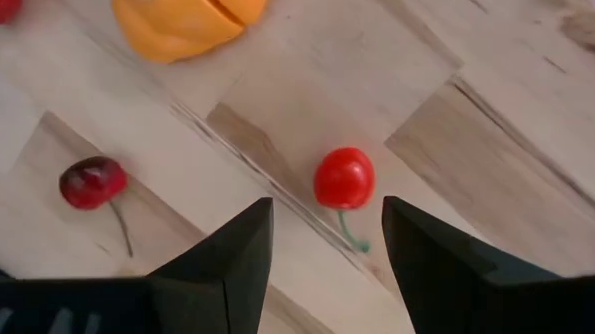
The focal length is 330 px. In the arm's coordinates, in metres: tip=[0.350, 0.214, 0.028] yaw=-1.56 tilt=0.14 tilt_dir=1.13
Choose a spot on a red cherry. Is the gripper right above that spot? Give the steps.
Red cherry: at (344, 178)
Going straight down, the gripper lands at: (334, 193)
Gap right in the image ≈ 0.004 m
Gap up in the image ≈ 0.005 m
Image right, in the arm's axes = (cos(yaw), sin(yaw)) = (cos(-1.56), sin(-1.56)) = (0.011, -1.000)
Image up, in the arm's axes = (-sin(yaw), cos(yaw)) = (1.000, 0.011)
Move = gap right · image right + gap up · image up = 0.004 · (0.011, -1.000) + 0.005 · (1.000, 0.011) = (0.005, -0.004) m
New position = tip + move = (0.350, 0.214) + (0.005, -0.004) = (0.355, 0.210) m
Distance to move = √(0.005² + (-0.004)²) = 0.006 m
Lined up (within 0.02 m)? 0.006 < 0.02, so yes
